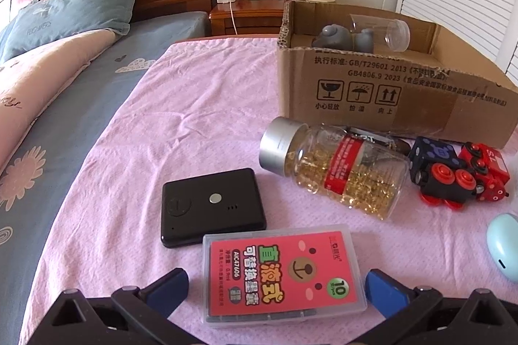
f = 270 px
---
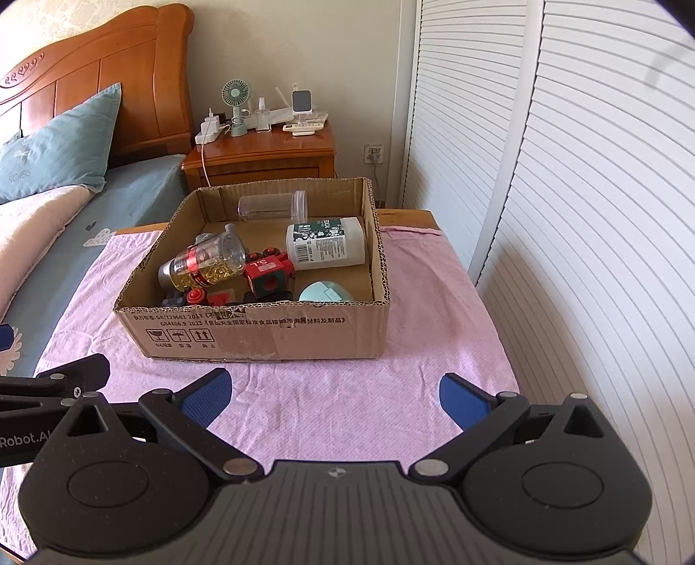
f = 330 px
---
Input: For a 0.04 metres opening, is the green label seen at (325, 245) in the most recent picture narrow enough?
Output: No.
